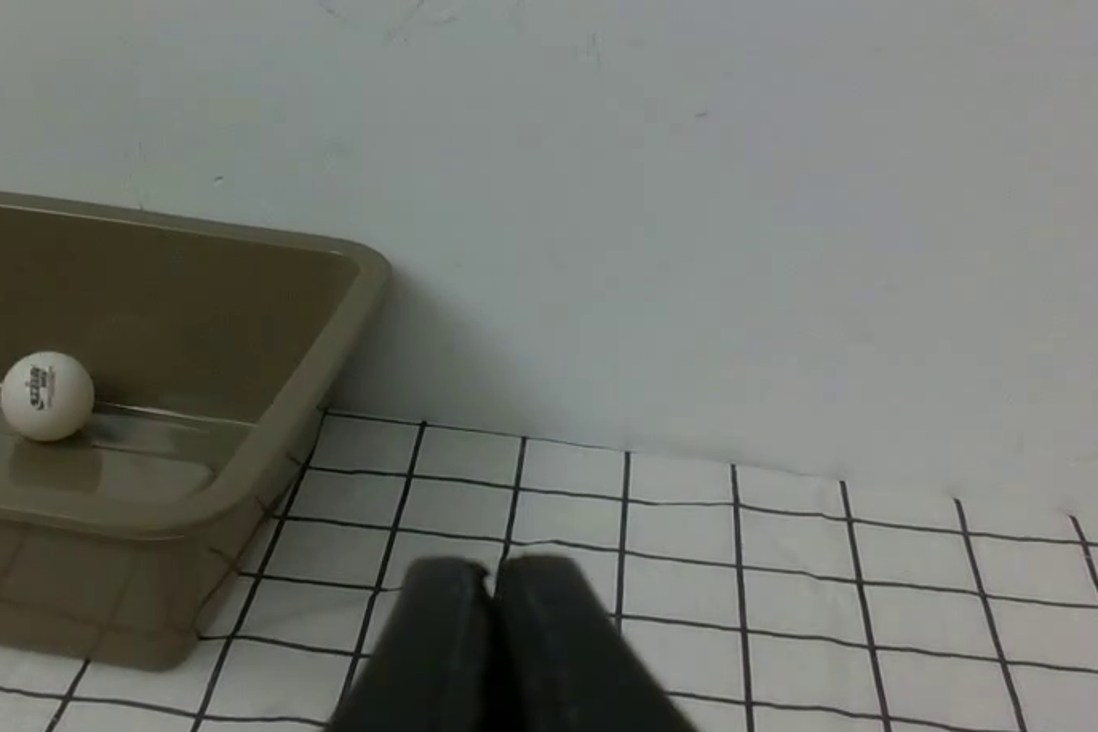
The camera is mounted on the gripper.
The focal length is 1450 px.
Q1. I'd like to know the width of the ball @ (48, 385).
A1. 4.0 cm

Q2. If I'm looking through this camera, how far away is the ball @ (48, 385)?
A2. 66.1 cm

